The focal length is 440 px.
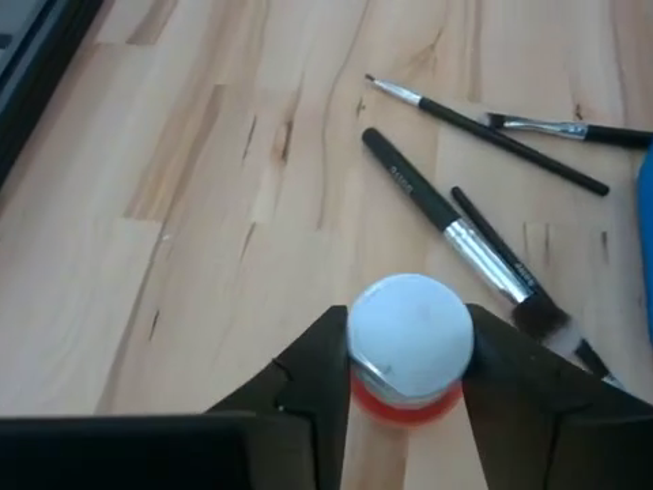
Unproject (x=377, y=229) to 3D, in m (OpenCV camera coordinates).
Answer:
(0.025, -0.007, 0.211)

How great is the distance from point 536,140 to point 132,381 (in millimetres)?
225

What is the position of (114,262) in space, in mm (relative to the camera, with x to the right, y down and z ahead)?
(-101, 8, 222)

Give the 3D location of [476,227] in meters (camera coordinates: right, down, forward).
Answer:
(0.072, -0.008, 0.204)

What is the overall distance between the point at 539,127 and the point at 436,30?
3.56 inches

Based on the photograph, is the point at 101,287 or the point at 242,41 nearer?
the point at 101,287

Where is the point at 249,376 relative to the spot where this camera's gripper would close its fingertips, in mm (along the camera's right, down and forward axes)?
(-53, 36, 83)

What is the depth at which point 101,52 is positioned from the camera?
0.285m

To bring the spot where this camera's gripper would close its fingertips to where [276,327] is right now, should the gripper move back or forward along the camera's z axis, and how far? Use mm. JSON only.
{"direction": "forward", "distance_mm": 90}

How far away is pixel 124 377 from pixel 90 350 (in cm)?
2.2

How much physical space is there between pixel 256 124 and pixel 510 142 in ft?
0.445

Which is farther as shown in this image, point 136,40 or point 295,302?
point 136,40

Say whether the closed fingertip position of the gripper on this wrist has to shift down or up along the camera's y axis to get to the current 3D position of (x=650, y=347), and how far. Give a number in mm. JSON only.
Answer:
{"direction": "down", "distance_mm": 23}

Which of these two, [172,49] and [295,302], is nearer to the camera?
[295,302]

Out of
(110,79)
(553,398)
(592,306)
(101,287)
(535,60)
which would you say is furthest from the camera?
(110,79)

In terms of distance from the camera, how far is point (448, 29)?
260 millimetres

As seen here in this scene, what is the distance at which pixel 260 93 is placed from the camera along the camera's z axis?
25.6 cm

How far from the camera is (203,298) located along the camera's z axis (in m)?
0.208

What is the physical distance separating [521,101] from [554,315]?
124 mm

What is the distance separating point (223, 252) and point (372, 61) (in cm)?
13.9

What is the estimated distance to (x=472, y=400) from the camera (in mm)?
87

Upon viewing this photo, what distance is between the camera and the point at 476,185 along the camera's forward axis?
21.4 centimetres

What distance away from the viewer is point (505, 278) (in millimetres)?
183

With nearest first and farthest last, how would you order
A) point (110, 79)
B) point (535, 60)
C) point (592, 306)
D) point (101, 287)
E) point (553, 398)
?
point (553, 398) < point (592, 306) < point (101, 287) < point (535, 60) < point (110, 79)

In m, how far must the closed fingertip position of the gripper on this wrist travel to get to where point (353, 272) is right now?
0.096

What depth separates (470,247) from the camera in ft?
0.629

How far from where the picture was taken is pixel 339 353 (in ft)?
0.261
